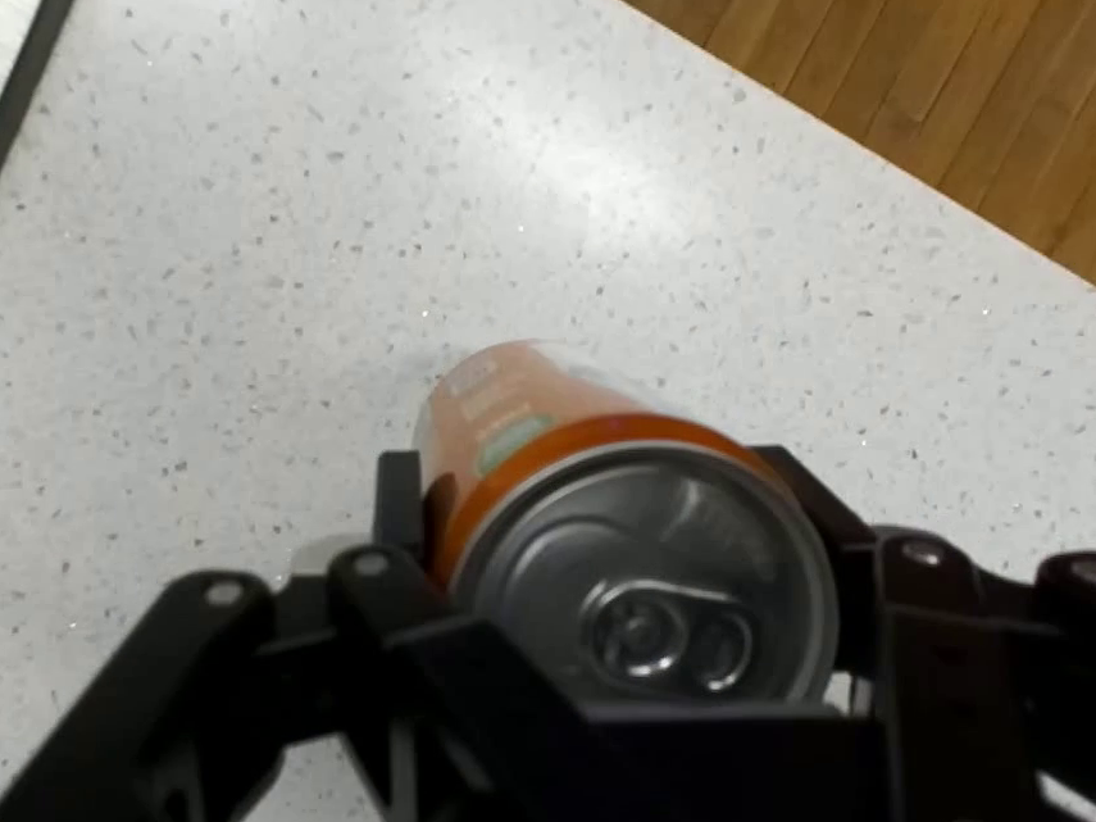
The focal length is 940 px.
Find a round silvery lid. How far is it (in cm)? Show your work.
Location: (645, 571)
Endpoints: (460, 571), (830, 571)
Size in the image = 830 - 460 = 370 px
Real size ≈ 5.3 cm
Depth = focal length × real size / size in the image = 940 × 5.3 / 370 = 13.5 cm
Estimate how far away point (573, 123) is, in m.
0.266
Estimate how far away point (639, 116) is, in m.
0.268
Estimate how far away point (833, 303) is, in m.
0.282
